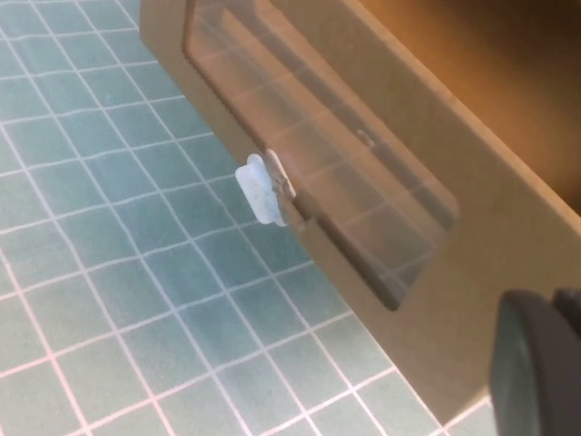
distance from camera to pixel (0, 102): 51.8 centimeters
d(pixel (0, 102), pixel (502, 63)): 36.2 centimeters
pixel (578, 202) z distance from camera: 41.4 centimeters
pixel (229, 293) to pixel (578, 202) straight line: 22.2 centimeters
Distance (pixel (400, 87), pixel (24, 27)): 44.5 centimeters
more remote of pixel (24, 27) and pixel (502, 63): pixel (24, 27)
